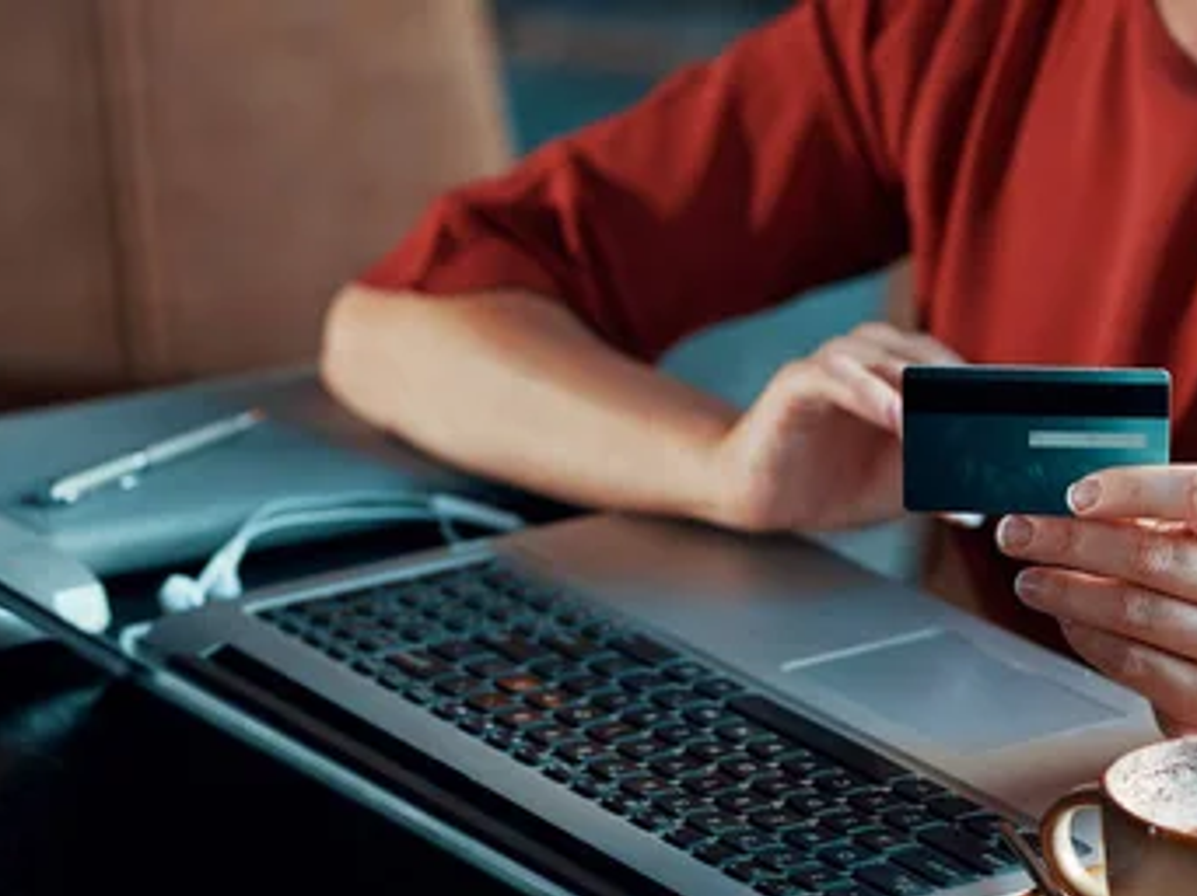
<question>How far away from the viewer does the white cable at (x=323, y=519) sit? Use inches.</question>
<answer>67.4 inches.</answer>
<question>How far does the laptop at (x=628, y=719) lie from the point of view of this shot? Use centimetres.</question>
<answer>147.7 centimetres, roughly.</answer>
